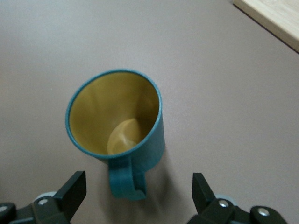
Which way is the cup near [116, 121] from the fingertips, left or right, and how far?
Maybe 3.4 cm to the left.
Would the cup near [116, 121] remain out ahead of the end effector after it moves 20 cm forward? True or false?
False.
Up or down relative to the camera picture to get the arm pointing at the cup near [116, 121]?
Looks like up.
